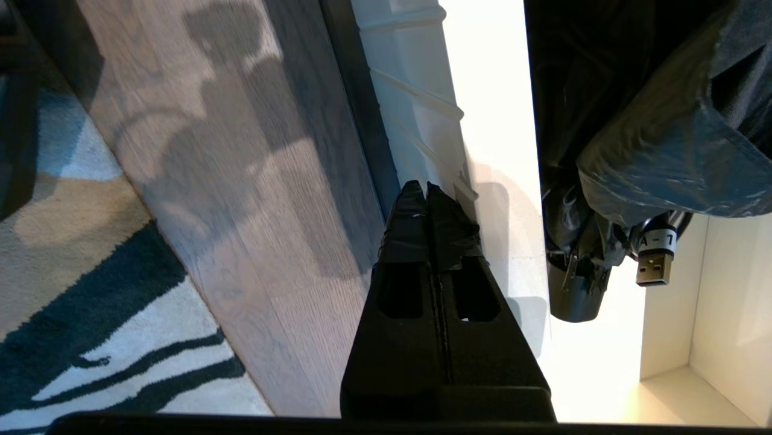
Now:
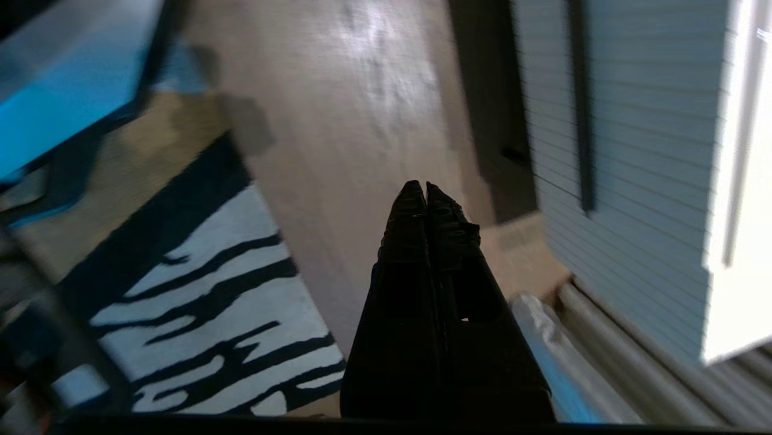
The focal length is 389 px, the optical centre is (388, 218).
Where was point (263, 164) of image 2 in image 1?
[197, 259]
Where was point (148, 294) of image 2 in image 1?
[60, 398]
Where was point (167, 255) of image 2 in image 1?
[82, 357]
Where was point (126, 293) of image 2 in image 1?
[33, 398]
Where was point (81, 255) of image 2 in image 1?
out of view
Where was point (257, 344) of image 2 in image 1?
out of view
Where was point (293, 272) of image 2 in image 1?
[239, 372]
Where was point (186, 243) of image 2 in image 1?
[106, 344]
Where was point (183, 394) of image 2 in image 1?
out of view
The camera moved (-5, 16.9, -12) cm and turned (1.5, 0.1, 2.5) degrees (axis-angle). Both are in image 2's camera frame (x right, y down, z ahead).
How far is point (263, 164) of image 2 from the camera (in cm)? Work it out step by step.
Same point in image 1: (197, 259)
Lens distortion: small
Corrected for the turn = (197, 259) rotated by (-1.5, -0.1, -2.5) degrees = (198, 278)
Shift in y = 278 - 164 = 114 px
Pixels from centre = 278 - 218 = 60 px
Depth = (focal length × move down - pixels from centre × move ahead) / shift = (389 × 16.9 - 60 × (-12)) / 114 = (6574.1 - (-720)) / 114 = 7294.1 / 114 = 64.0 cm
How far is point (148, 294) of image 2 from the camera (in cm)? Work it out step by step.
Same point in image 1: (60, 398)
Lens distortion: small
Corrected for the turn = (60, 398) rotated by (-1.5, -0.1, -2.5) degrees = (63, 425)
Shift in y = 425 - 294 = 131 px
Pixels from centre = 425 - 218 = 207 px
Depth = (focal length × move down - pixels from centre × move ahead) / shift = (389 × 16.9 - 207 × (-12)) / 131 = (6574.1 - (-2484)) / 131 = 9058.1 / 131 = 69.1 cm
